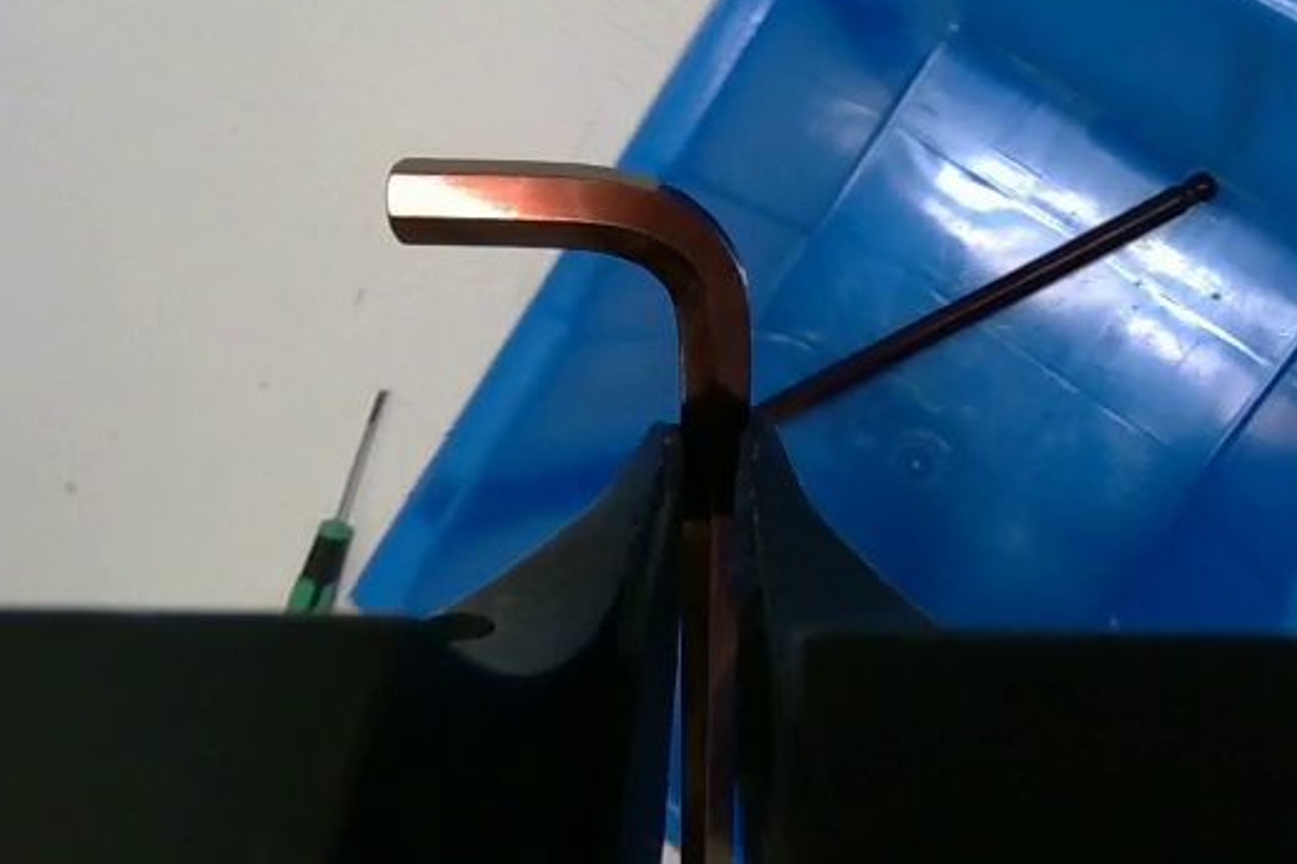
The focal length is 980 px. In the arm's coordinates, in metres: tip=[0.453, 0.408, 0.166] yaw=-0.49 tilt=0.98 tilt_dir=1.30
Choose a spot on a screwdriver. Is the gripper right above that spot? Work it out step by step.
Screwdriver: at (316, 587)
Spot straight below the gripper: (883, 427)
Offset right in the image ≈ -0.195 m
Offset up in the image ≈ -0.060 m
Image right, in the arm's axes = (cos(yaw), sin(yaw)) = (cos(-0.49), sin(-0.49)) = (0.882, -0.471)
Image up, in the arm's axes = (-sin(yaw), cos(yaw)) = (0.471, 0.882)
Move = offset right * image right + offset up * image up = -0.195 * (0.882, -0.471) + (-0.060) * (0.471, 0.882) = (-0.200, 0.039) m
Target = tip + move = (0.453, 0.408) + (-0.200, 0.039) = (0.253, 0.447) m
Distance to move = sqrt((-0.200)^2 + 0.039^2) = 0.204 m
Lined up (within 0.02 m)? 0.204 >= 0.02, so no
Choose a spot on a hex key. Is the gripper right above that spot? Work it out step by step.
Hex key: at (444, 201)
Spot straight below the gripper: (883, 427)
Offset right in the image ≈ -0.021 m
Offset up in the image ≈ 0.031 m
Image right, in the arm's axes = (cos(yaw), sin(yaw)) = (cos(-0.49), sin(-0.49)) = (0.882, -0.471)
Image up, in the arm's axes = (-sin(yaw), cos(yaw)) = (0.471, 0.882)
Move = offset right * image right + offset up * image up = -0.021 * (0.882, -0.471) + 0.031 * (0.471, 0.882) = (-0.004, 0.037) m
Target = tip + move = (0.453, 0.408) + (-0.004, 0.037) = (0.449, 0.445) m
Distance to move = sqrt((-0.004)^2 + 0.037^2) = 0.037 m
Lined up (within 0.02 m)? 0.037 >= 0.02, so no
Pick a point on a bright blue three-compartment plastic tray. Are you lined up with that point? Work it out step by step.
Bright blue three-compartment plastic tray: at (985, 31)
Spot straight below the gripper: (883, 427)
Offset right in the image ≈ 0.029 m
Offset up in the image ≈ 0.106 m
Image right, in the arm's axes = (cos(yaw), sin(yaw)) = (cos(-0.49), sin(-0.49)) = (0.882, -0.471)
Image up, in the arm's axes = (-sin(yaw), cos(yaw)) = (0.471, 0.882)
Move = offset right * image right + offset up * image up = 0.029 * (0.882, -0.471) + 0.106 * (0.471, 0.882) = (0.076, 0.080) m
Target = tip + move = (0.453, 0.408) + (0.076, 0.080) = (0.529, 0.488) m
Distance to move = sqrt(0.076^2 + 0.080^2) = 0.110 m
Lined up (within 0.02 m)? 0.110 >= 0.02, so no
